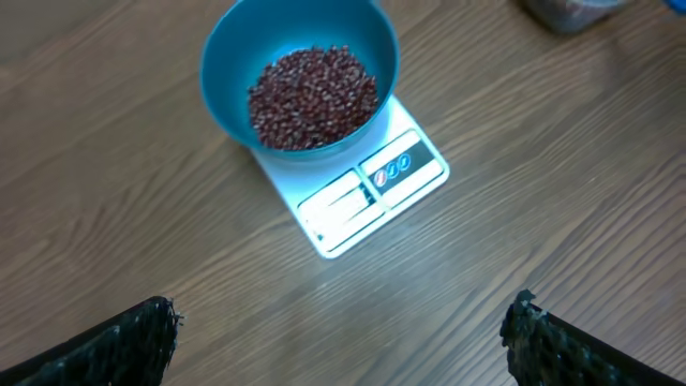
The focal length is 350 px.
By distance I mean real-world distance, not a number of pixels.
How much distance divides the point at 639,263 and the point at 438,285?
0.618 ft

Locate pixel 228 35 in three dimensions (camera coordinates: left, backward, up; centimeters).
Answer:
(10.5, -31.5, 14.4)

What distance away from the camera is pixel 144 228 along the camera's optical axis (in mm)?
371

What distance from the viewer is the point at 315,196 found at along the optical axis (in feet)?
1.13

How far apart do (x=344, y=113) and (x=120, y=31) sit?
0.34 meters

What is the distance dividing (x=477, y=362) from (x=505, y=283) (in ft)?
0.25

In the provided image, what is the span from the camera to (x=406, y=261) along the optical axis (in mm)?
341

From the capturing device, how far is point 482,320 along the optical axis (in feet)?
1.06

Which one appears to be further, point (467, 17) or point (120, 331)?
point (467, 17)

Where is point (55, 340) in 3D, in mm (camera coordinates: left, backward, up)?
(292, -348, -148)

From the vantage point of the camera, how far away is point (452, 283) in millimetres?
332

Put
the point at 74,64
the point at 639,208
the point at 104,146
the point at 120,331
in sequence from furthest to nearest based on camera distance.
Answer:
the point at 74,64
the point at 104,146
the point at 639,208
the point at 120,331

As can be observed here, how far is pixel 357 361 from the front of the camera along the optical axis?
0.32 metres

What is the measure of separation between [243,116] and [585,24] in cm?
37.7

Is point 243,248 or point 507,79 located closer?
point 243,248

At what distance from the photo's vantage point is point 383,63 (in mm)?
318

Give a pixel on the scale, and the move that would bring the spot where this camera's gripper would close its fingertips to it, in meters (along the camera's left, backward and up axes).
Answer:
[370, 188], offset (-0.026, -0.249, 0.040)

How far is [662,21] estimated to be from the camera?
38.6cm
